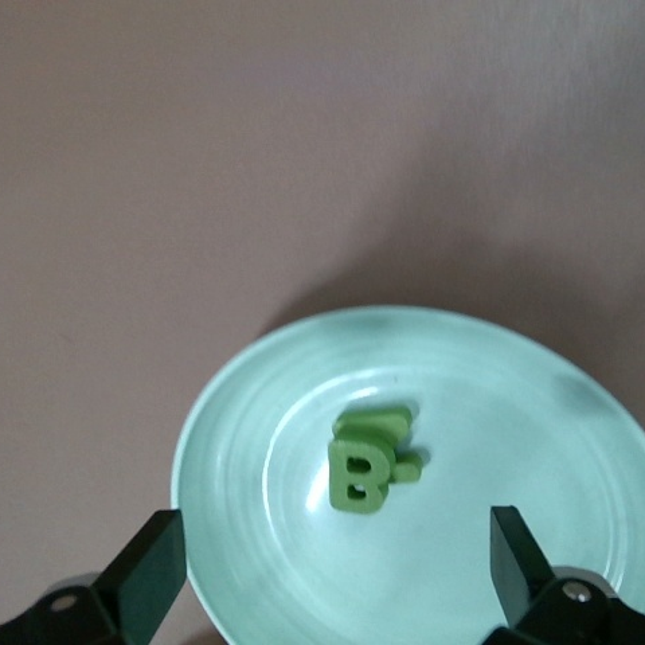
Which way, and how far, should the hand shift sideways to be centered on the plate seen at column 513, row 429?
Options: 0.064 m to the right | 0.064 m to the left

0.064 m to the right

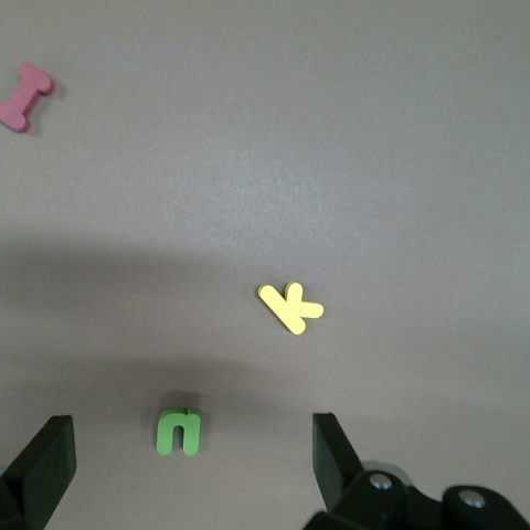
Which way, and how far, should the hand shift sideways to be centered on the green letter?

0.007 m to the left

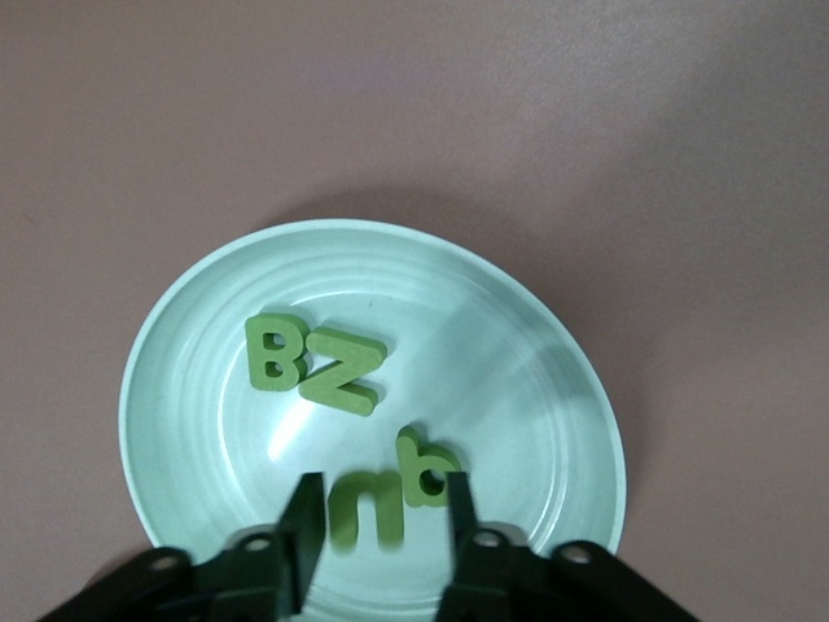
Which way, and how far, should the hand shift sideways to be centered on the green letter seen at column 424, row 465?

0.014 m to the right

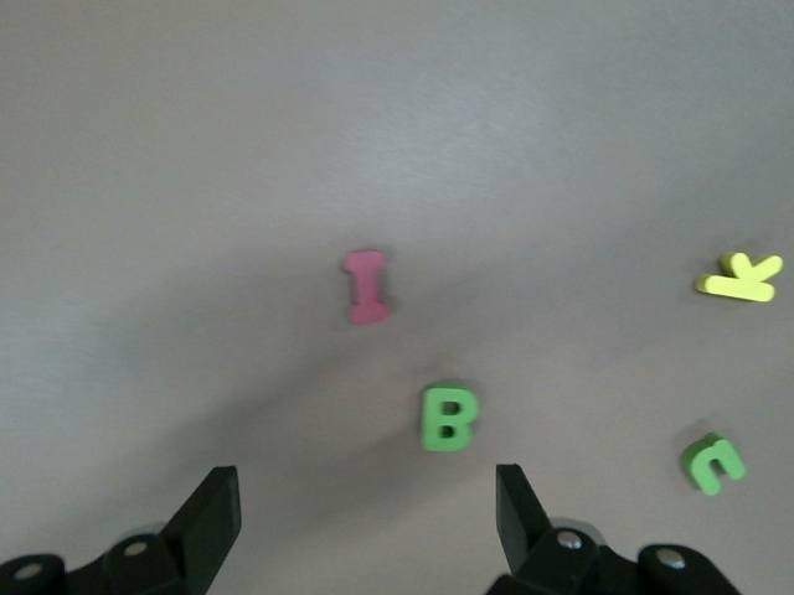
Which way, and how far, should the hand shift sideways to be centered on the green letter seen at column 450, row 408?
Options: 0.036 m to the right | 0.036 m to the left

0.036 m to the right

